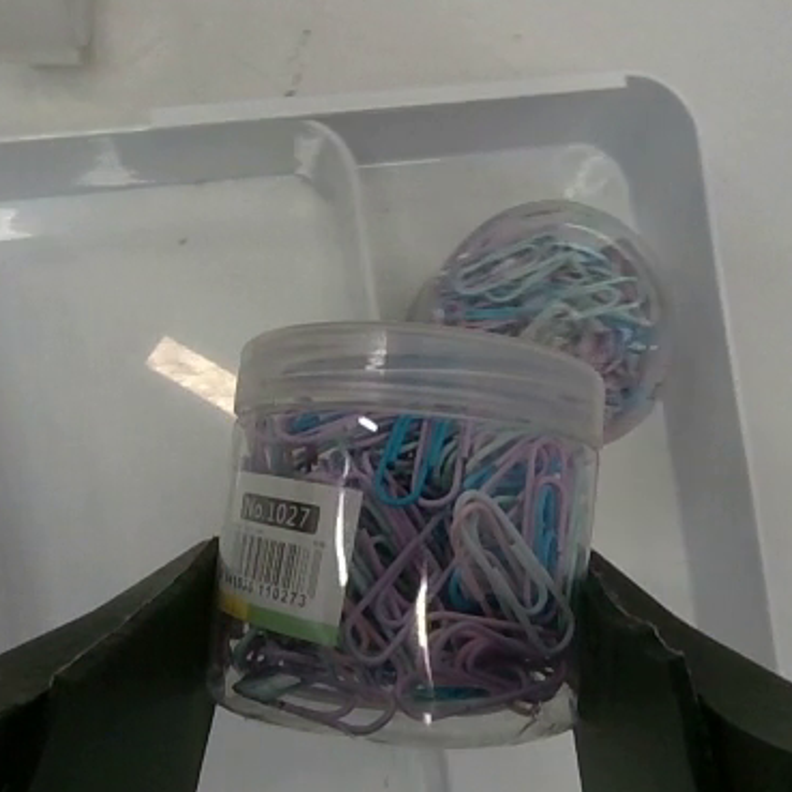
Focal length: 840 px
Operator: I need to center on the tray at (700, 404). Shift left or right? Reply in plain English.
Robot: The tray at (700, 404) lies to the gripper's right.
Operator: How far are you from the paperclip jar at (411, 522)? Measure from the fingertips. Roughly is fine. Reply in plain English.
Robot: The gap between the jaw tips and the paperclip jar at (411, 522) is about 38 millimeters.
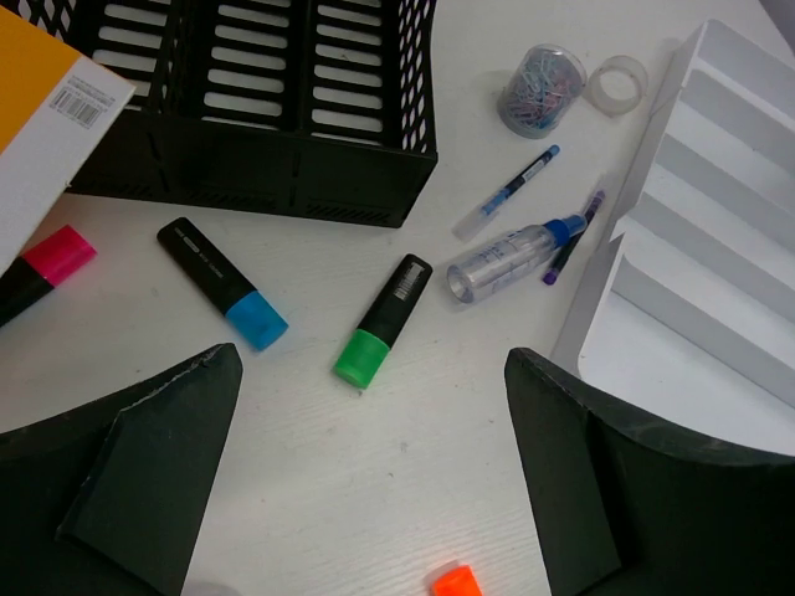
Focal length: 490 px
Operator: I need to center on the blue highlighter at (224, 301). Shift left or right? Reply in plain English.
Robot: The blue highlighter at (224, 301) lies to the gripper's left.
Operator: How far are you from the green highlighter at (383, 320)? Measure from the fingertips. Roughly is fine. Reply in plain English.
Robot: The gap between the jaw tips and the green highlighter at (383, 320) is about 181 millimeters.
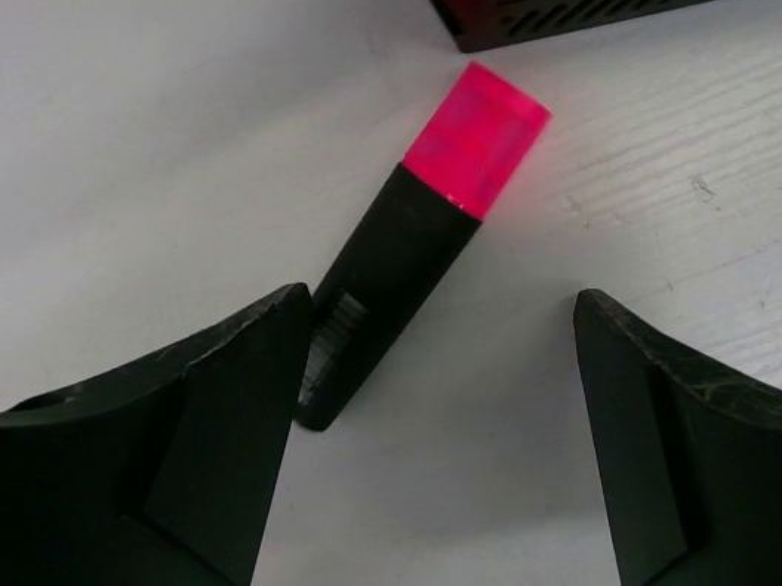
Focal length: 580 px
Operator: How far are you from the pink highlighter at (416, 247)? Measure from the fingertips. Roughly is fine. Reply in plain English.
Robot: The gap between the jaw tips and the pink highlighter at (416, 247) is about 15 millimeters.
